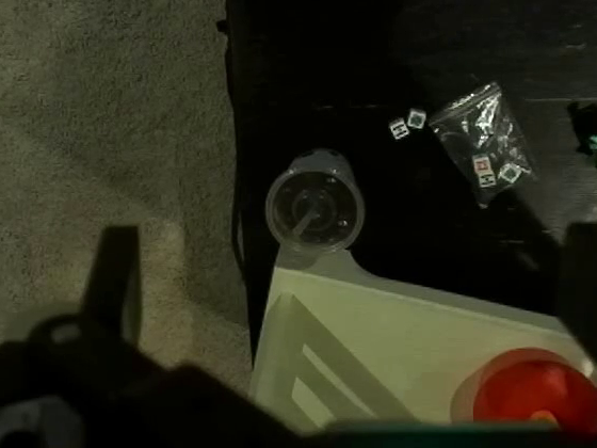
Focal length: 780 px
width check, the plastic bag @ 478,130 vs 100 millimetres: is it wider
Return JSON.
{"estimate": false}
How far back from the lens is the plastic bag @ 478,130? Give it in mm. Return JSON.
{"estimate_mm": 813}
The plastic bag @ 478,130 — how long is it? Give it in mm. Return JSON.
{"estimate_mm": 107}
